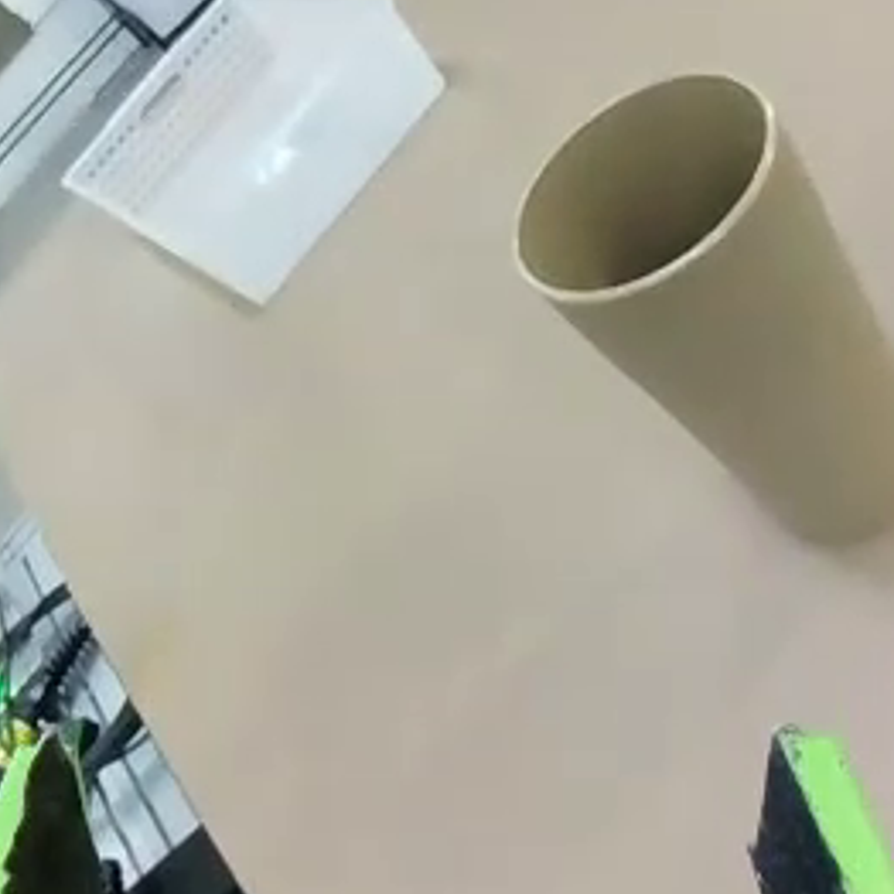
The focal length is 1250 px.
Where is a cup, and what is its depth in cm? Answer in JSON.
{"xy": [725, 308], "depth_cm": 32.3}
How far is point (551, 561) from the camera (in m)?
0.499
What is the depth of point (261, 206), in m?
0.768
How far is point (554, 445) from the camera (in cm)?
53.8
